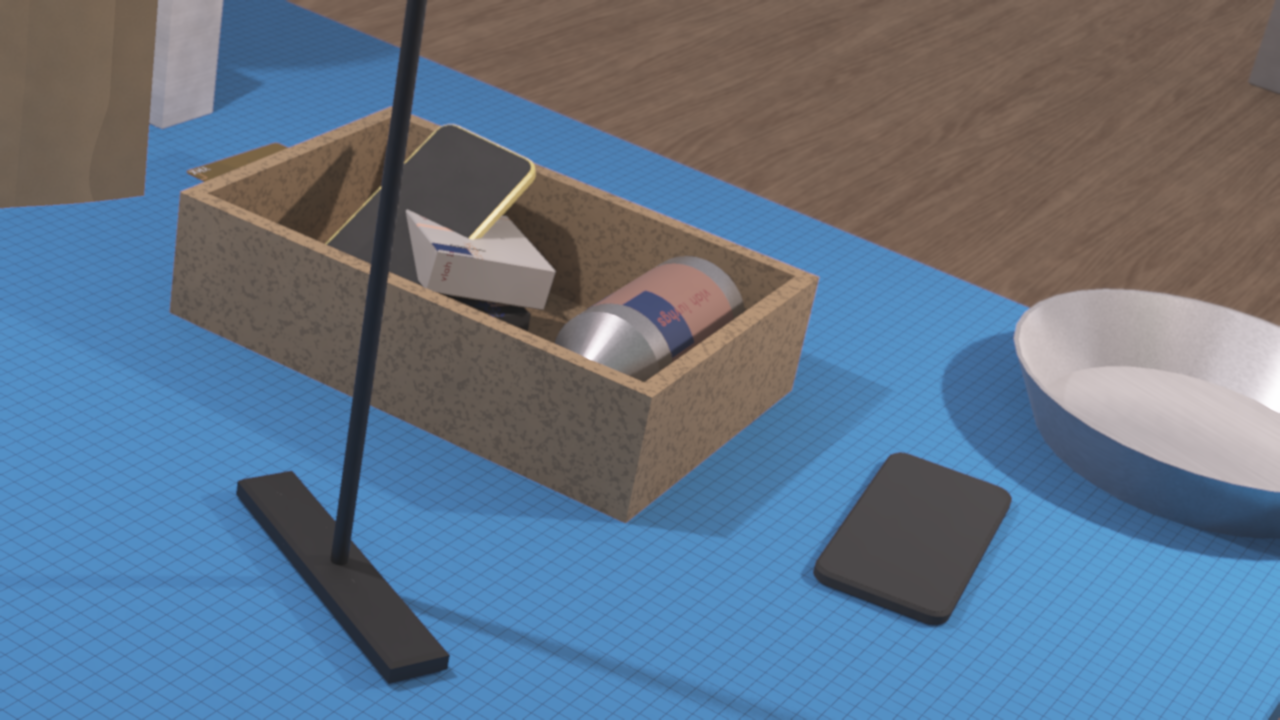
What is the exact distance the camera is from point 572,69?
3508 mm

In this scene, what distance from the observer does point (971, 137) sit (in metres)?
3.567

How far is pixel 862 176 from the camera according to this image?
10.911 ft

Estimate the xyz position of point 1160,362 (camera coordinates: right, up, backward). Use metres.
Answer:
(0.332, -0.002, -1.368)

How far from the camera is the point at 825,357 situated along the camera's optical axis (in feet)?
4.289

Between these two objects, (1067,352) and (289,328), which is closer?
(289,328)

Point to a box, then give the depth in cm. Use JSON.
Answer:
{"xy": [480, 263], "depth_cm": 118.8}

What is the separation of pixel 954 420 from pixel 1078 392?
10.1 centimetres

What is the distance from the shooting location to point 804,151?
3374 mm

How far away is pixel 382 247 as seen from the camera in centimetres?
92.3

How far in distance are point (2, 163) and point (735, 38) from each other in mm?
3064

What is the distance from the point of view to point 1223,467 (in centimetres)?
126.6

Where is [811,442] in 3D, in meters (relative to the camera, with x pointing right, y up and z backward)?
(0.097, -0.046, -1.210)

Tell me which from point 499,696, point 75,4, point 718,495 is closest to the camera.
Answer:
point 75,4

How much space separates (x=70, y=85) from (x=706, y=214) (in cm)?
71.7

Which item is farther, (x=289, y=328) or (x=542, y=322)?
(x=542, y=322)

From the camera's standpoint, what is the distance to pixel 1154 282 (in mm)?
3166

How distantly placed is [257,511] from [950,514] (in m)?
0.369
